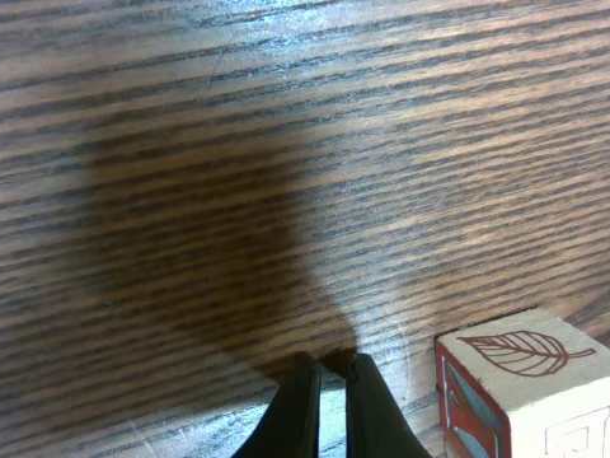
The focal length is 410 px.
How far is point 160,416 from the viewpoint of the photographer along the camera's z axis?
0.302ft

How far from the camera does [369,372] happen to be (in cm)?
8.2

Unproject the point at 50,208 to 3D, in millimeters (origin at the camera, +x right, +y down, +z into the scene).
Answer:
(-46, -4, 77)

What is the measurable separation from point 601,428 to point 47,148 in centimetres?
11.5

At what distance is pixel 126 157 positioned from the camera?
0.077 meters

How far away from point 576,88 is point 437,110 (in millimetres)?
34

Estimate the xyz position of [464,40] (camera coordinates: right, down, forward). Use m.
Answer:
(0.032, -0.038, 0.082)

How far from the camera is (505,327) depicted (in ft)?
0.319

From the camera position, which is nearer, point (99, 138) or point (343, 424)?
point (99, 138)

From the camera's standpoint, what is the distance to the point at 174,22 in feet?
0.237

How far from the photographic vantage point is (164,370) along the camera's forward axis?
0.292ft

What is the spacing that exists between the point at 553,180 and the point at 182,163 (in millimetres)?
83

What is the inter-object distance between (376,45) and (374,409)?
0.066 metres

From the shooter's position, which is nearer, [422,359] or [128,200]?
[128,200]

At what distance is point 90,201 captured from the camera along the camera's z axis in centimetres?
7.8

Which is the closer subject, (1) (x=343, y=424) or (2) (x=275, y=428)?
(2) (x=275, y=428)

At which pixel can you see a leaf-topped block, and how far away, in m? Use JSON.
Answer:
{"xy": [538, 383], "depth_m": 0.078}

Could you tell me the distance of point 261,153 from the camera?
0.265 ft
